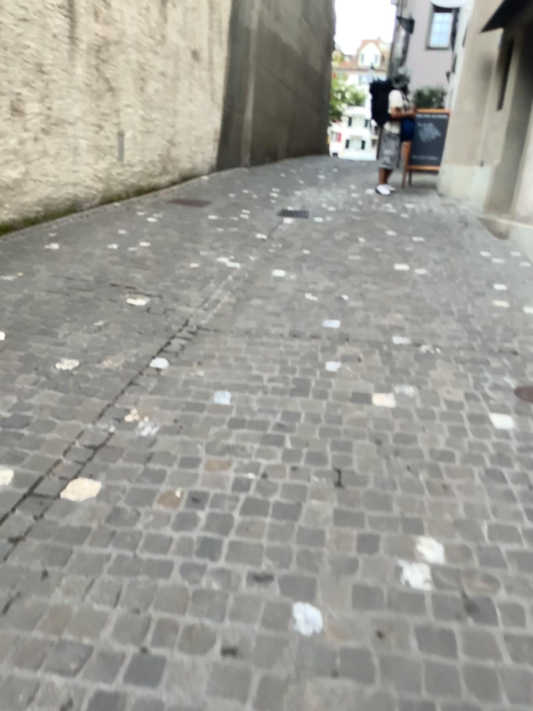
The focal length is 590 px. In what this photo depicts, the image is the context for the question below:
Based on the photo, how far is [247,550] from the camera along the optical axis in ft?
5.91

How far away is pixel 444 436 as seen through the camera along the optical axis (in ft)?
8.02

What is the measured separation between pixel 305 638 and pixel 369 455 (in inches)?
35.5

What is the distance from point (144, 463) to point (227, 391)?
661 mm

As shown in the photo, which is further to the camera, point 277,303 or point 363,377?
point 277,303

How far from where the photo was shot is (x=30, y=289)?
3.88 metres

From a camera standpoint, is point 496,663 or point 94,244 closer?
point 496,663

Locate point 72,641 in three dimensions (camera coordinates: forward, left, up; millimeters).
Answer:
(1485, 488, -742)

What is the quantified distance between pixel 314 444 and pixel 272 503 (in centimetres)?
42

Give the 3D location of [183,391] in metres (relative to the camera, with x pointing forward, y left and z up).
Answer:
(2.74, 0.38, -0.20)

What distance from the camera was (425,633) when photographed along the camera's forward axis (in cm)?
153

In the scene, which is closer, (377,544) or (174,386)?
(377,544)

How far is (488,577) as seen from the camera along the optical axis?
1.72 m

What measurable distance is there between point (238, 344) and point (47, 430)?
1.21 m

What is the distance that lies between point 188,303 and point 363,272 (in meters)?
1.59

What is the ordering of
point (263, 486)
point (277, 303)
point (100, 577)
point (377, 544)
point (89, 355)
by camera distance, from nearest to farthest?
point (100, 577) → point (377, 544) → point (263, 486) → point (89, 355) → point (277, 303)

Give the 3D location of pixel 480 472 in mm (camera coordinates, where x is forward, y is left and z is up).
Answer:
(2211, -808, -468)

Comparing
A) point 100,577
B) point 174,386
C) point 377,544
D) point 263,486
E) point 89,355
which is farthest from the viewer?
point 89,355

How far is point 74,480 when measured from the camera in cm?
210

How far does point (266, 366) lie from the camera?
3025 millimetres

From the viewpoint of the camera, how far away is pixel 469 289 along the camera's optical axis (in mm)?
4371

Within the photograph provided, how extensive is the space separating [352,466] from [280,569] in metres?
0.61

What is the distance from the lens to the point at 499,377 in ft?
9.80
